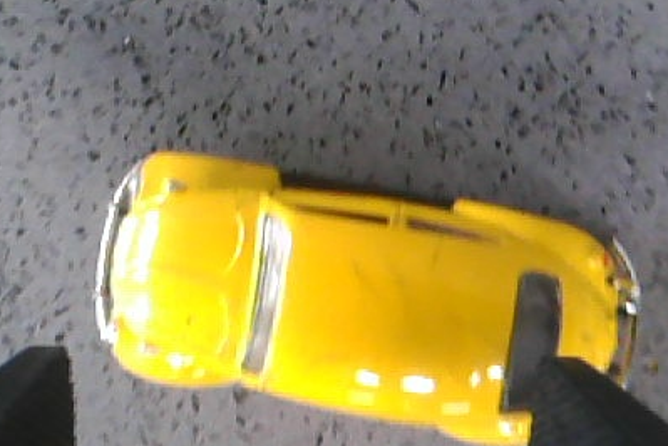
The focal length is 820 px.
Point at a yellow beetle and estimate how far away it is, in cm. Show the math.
Pixel: (367, 305)
Opposite edges: (345, 411), (386, 196)
Size in the image = sqrt((386 - 345)^2 + (411 - 196)^2) = 219 px
Physical size: about 4.1 cm
Distance from the camera = focal length * physical size / size in the image = 820 * 4.1 / 219 = 15.4 cm
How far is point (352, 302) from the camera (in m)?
0.150
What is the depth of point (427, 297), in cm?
14.9
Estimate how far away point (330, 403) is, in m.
0.154
